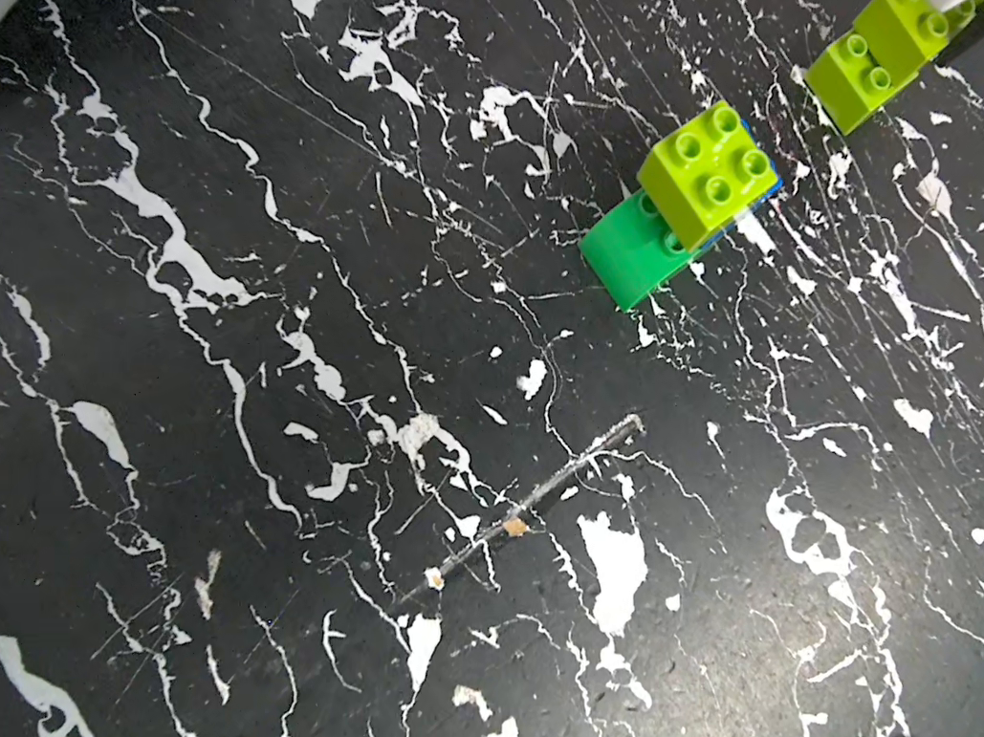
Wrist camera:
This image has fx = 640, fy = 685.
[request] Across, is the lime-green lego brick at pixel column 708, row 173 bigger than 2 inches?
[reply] no
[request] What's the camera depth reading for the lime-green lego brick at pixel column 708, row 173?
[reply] around 8.1 inches
